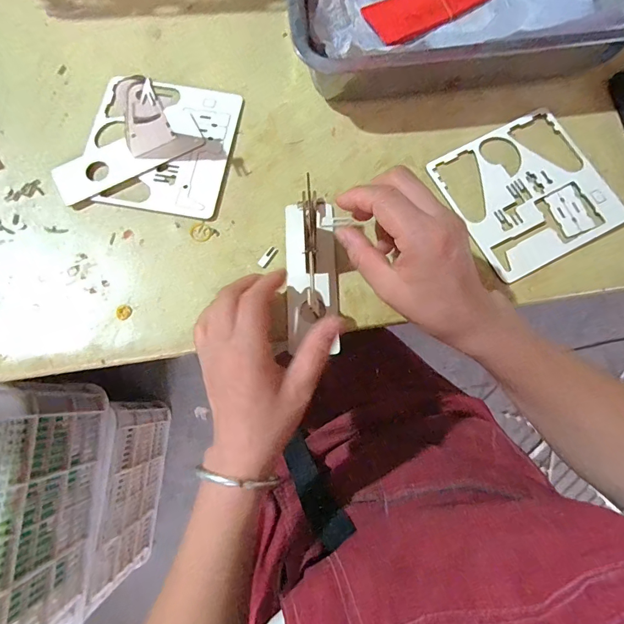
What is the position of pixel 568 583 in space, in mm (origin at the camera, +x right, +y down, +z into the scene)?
(135, 143, 203)

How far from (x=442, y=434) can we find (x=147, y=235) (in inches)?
15.36

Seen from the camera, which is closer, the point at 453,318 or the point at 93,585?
the point at 453,318

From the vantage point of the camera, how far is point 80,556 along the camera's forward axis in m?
0.66

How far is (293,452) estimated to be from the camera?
19.14 inches

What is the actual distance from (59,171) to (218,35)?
0.741 ft

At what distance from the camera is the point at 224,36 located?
1.406ft

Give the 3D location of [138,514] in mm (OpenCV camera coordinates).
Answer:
(-404, 470, 893)

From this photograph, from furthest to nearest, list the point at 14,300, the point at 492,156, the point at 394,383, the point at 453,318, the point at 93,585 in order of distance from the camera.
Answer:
the point at 93,585, the point at 394,383, the point at 492,156, the point at 14,300, the point at 453,318

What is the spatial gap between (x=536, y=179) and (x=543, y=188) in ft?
0.04

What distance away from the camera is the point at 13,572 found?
1.674 ft

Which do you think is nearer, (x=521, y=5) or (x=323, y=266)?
(x=323, y=266)

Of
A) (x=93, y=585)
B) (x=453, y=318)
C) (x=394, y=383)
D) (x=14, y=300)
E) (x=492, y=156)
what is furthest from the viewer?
(x=93, y=585)

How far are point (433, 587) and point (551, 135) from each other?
421mm

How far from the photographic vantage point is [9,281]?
0.36 metres

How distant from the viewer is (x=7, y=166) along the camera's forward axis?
15.35 inches

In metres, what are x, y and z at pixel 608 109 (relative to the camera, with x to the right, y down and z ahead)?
(0.315, -0.215, 0.418)

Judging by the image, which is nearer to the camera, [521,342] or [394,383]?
[521,342]

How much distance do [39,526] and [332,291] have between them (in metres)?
0.57

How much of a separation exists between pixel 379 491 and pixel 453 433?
137 millimetres

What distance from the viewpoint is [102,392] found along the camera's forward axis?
71.7 centimetres

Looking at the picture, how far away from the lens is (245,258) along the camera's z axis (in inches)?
14.50

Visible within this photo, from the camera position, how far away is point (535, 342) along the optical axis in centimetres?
29.1
